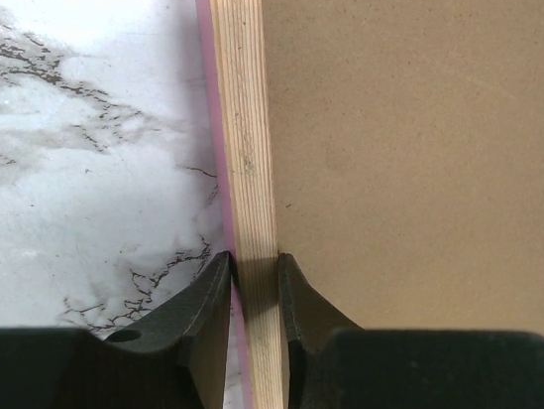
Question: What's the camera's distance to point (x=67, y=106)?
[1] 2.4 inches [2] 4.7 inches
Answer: [2] 4.7 inches

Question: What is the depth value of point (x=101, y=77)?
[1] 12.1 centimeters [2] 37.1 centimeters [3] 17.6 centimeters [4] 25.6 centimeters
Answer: [1] 12.1 centimeters

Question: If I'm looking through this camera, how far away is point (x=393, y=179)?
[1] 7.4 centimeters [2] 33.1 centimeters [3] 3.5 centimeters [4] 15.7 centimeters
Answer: [4] 15.7 centimeters

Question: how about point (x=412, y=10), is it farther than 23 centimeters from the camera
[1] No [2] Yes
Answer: [1] No

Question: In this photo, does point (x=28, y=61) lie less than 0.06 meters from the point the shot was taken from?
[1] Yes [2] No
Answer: [2] No

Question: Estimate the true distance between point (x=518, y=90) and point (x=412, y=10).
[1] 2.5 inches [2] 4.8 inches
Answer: [1] 2.5 inches

